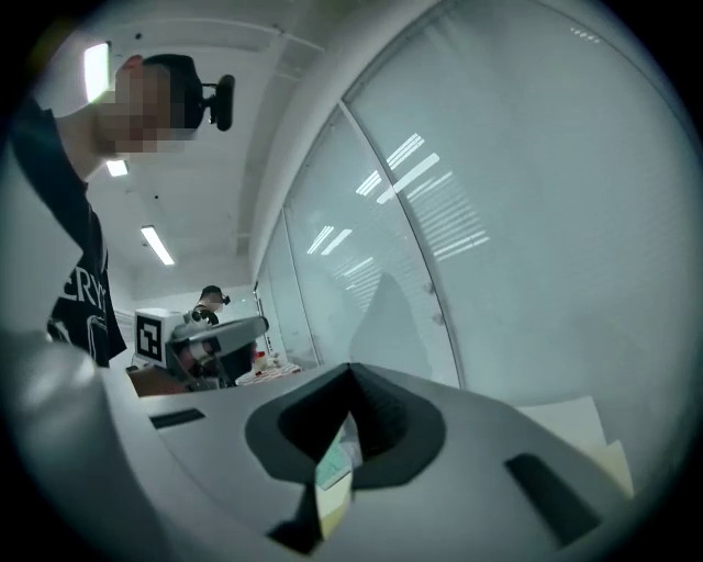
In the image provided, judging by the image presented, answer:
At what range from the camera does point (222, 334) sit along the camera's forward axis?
0.17 m

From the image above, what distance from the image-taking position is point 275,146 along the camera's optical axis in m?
1.55

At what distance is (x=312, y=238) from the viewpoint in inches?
44.29

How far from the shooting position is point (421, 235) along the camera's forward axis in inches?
22.00

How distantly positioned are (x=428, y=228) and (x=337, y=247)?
514mm

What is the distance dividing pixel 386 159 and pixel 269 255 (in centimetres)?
190.7

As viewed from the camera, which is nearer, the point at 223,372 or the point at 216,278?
the point at 223,372

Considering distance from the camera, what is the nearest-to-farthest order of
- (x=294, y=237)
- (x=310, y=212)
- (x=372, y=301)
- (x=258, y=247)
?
1. (x=372, y=301)
2. (x=310, y=212)
3. (x=294, y=237)
4. (x=258, y=247)

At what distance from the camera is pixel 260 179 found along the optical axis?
202.0cm

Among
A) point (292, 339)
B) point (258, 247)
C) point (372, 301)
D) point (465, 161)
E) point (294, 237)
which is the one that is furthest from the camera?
point (258, 247)

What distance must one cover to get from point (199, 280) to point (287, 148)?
11.120ft

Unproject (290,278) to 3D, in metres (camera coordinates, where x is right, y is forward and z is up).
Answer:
(-0.581, 1.505, 0.010)

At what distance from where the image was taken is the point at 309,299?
125.6 centimetres

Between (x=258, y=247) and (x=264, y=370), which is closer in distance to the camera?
(x=264, y=370)

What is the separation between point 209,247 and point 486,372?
425.0cm

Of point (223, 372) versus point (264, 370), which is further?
point (264, 370)

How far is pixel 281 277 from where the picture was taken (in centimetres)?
171.3

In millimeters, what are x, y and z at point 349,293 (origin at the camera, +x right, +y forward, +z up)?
(-13, 876, -76)

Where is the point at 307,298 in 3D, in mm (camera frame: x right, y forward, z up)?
(-360, 1284, -149)

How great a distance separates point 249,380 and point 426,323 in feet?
5.10

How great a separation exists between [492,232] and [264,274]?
2750 millimetres

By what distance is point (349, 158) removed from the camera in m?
0.76

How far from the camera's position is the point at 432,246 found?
53.3 centimetres
